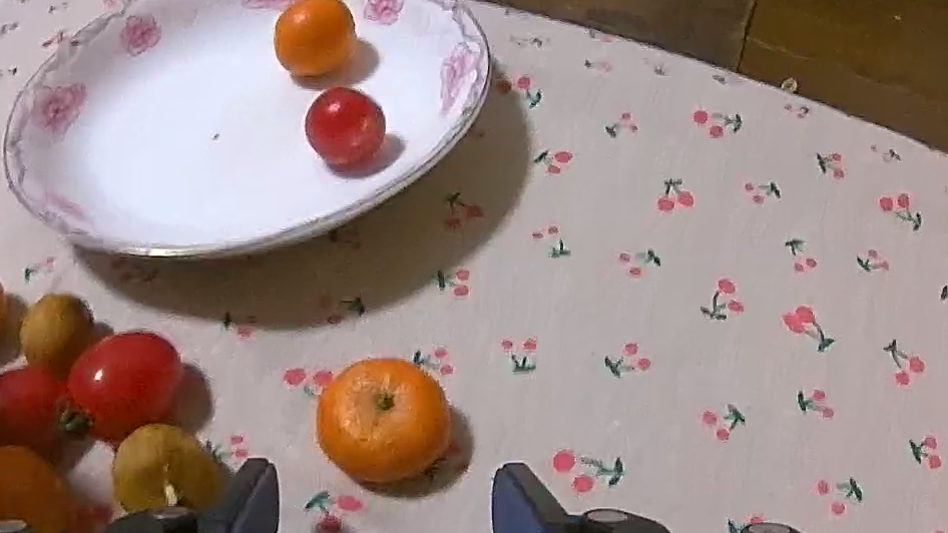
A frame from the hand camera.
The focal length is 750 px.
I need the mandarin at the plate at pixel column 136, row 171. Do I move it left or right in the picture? left
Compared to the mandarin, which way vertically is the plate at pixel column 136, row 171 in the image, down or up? up
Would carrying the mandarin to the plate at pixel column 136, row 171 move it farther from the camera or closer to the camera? farther
